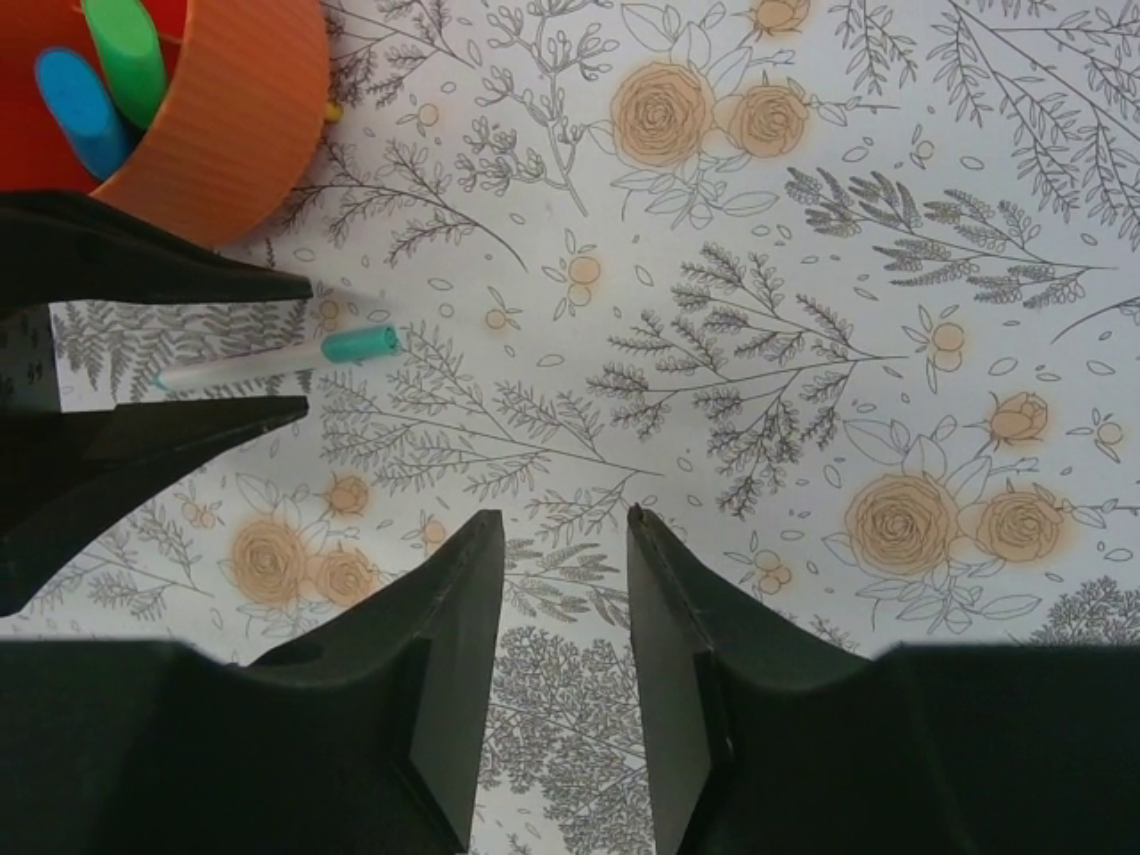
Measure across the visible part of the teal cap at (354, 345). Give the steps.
Physical span ≈ 3.4 cm
Edge pixels: (321, 351), (398, 338)
Apparent span = √((398 - 321)² + (351 - 338)²) = 78 px
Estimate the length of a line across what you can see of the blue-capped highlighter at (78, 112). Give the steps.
Physical span ≈ 1.5 cm
Edge pixels: (59, 124), (108, 96)
Apparent span = √((108 - 59)² + (124 - 96)²) = 56 px
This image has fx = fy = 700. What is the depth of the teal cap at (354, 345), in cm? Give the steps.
Distance from the camera = focal length · physical span / apparent span = 700 · 3.4 / 78 = 30.5 cm
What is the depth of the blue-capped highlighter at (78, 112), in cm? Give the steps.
Distance from the camera = focal length · physical span / apparent span = 700 · 1.5 / 56 = 18.8 cm
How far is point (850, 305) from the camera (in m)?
0.261
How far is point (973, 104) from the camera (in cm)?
24.4
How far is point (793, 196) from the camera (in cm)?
26.1
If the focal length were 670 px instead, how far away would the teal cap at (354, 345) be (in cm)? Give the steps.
Distance from the camera = focal length · physical span / apparent span = 670 · 3.4 / 78 = 29.2 cm
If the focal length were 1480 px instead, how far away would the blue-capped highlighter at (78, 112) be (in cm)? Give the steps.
Distance from the camera = focal length · physical span / apparent span = 1480 · 1.5 / 56 = 39.6 cm
